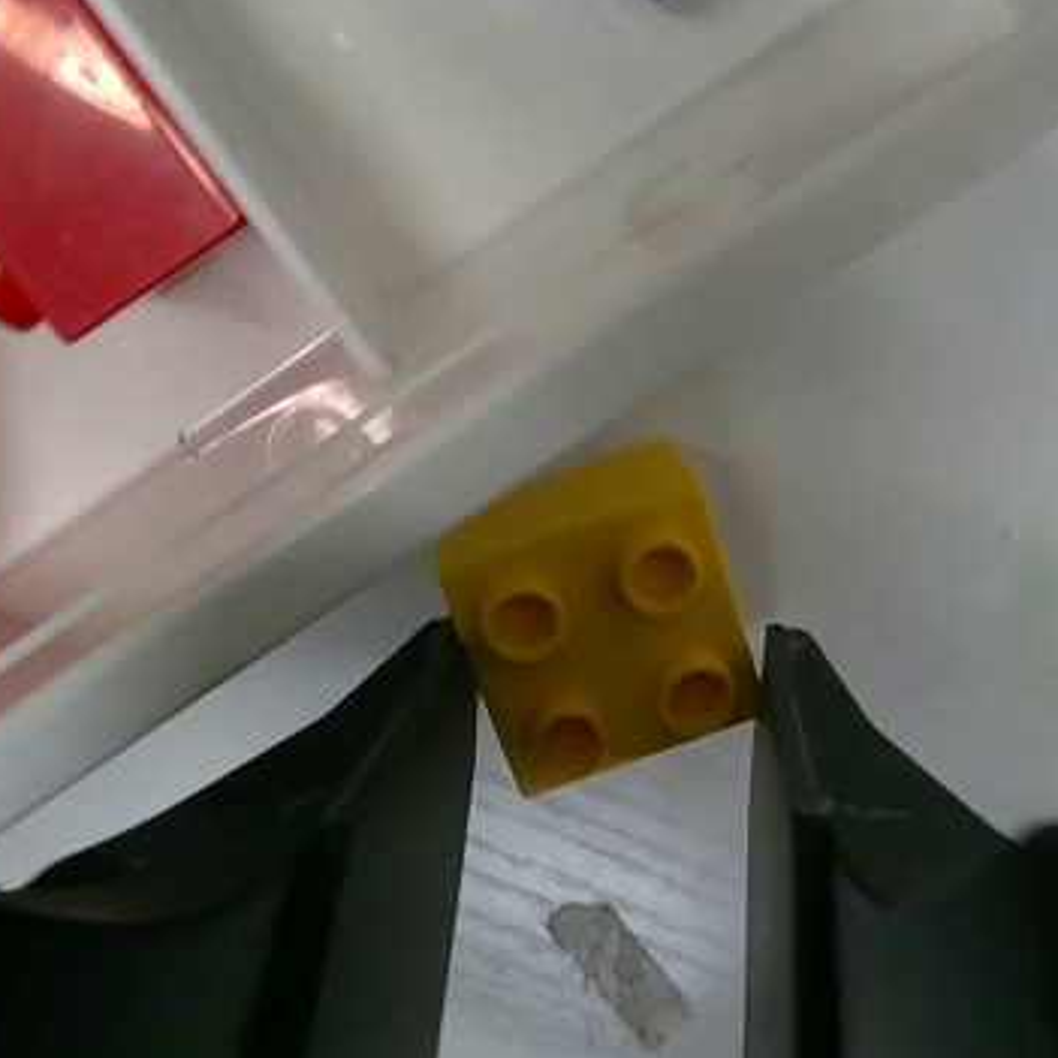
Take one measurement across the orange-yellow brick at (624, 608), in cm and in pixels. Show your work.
Real size ~ 3.0 cm
Edges: (474, 661), (727, 572)
Apparent size = sqrt((727 - 474)**2 + (661 - 572)**2) = 268 px
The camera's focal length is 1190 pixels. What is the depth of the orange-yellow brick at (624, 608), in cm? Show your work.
Depth = focal length * real size / apparent size = 1190 * 3.0 / 268 = 13.3 cm
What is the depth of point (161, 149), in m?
0.10
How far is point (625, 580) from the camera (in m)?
0.13
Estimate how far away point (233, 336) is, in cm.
13.4
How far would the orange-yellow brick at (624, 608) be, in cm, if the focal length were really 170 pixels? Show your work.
Depth = focal length * real size / apparent size = 170 * 3.0 / 268 = 1.9 cm
